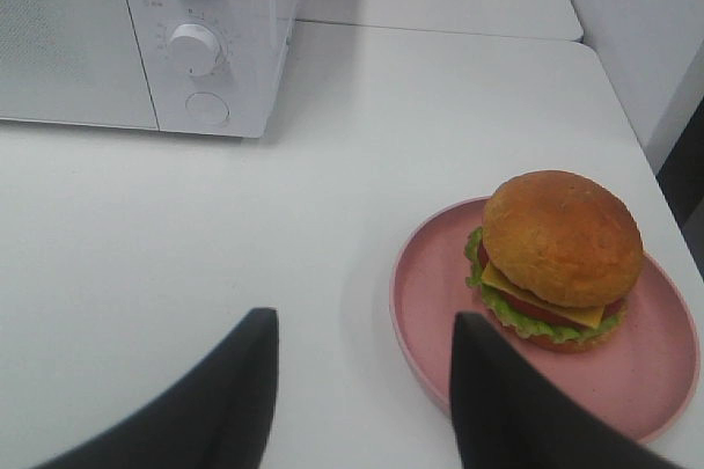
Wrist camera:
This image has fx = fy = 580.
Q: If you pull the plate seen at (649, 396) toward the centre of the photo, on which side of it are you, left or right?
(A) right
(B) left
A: B
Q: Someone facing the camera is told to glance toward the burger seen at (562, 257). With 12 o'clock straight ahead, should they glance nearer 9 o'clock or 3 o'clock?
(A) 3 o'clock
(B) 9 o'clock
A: B
